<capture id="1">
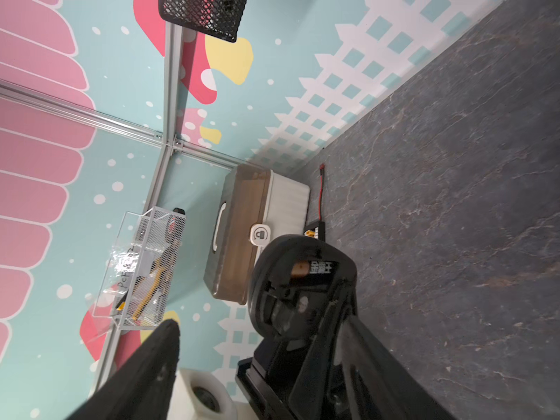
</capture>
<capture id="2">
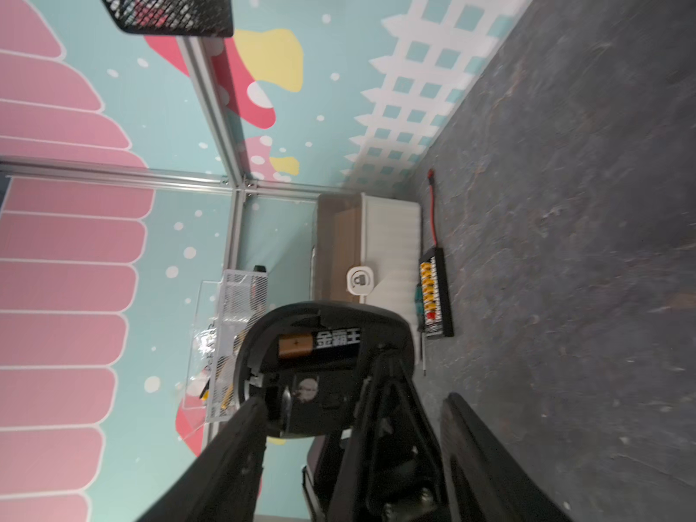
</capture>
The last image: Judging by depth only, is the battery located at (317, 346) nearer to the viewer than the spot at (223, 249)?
Yes
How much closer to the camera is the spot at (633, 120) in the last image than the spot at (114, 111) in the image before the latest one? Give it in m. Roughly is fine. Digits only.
0.42
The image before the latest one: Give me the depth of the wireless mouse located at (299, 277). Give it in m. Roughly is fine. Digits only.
0.14
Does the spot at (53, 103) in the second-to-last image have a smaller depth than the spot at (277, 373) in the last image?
No
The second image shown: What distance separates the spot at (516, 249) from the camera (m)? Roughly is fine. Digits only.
0.34
